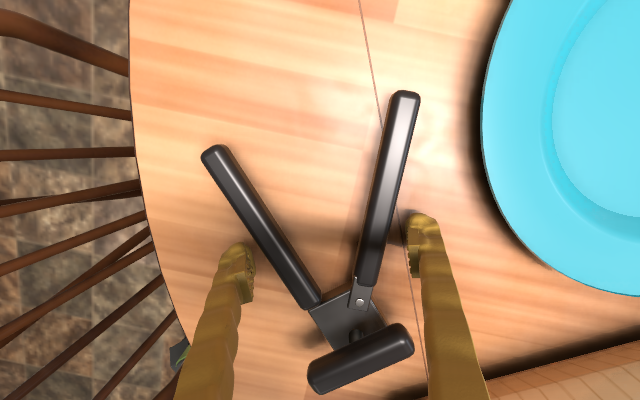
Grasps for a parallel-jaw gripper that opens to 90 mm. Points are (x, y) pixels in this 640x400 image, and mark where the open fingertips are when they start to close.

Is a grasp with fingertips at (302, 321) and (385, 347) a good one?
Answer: Yes

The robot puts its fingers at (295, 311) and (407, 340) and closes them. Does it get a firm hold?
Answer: No

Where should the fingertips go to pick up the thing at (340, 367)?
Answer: [[304, 360], [417, 310]]

